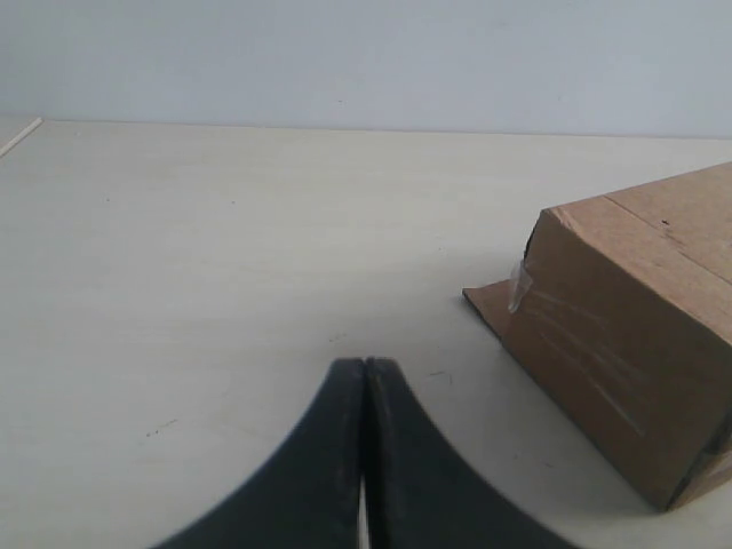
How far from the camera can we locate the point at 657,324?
261 mm

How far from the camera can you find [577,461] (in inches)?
11.85

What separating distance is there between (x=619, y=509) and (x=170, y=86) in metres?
0.56

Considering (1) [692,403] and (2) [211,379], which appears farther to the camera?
(2) [211,379]

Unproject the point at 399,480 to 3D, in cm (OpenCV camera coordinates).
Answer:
(0.5, 3.0, 7.3)

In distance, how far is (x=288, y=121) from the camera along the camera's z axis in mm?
642

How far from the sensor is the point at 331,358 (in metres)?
0.35

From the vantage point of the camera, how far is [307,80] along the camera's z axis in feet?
2.00

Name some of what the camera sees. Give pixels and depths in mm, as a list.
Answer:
- box (639, 332): 270 mm

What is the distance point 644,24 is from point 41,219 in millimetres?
602

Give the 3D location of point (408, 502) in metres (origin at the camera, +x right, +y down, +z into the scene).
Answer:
(0.005, 0.030, 0.068)

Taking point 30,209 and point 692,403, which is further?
point 30,209

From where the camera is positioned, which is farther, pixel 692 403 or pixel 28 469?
pixel 28 469

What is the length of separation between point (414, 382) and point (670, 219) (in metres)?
0.17

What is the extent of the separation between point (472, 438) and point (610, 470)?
0.07 m

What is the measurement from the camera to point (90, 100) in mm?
617

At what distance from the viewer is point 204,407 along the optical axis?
31.8 cm

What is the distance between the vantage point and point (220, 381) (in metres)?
0.33
